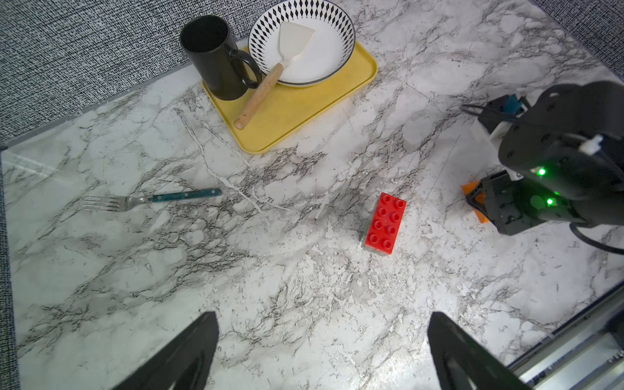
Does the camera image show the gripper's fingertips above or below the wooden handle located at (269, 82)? The gripper's fingertips appear below the wooden handle located at (269, 82) in the camera image.
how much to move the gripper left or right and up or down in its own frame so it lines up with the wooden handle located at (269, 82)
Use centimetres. To line the gripper up with the wooden handle located at (269, 82) in its own frame, it should move 7.7 cm to the left and 8.7 cm up.
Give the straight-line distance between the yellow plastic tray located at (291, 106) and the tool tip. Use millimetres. 382 mm from the fingertips.
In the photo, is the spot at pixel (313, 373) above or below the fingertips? The spot at pixel (313, 373) appears below the fingertips in the photo.
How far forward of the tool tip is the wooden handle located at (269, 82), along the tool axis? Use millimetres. The wooden handle located at (269, 82) is 322 mm ahead.
